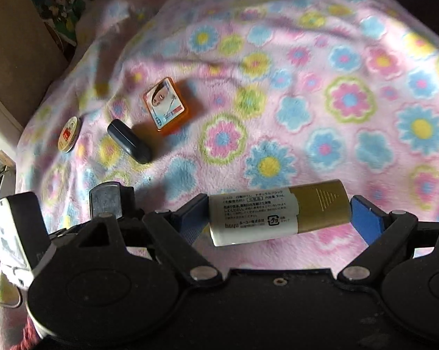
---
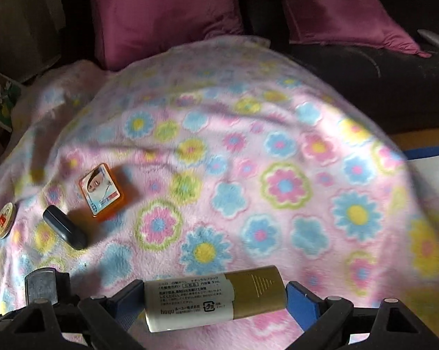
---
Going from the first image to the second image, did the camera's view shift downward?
no
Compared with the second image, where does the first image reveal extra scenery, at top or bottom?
bottom
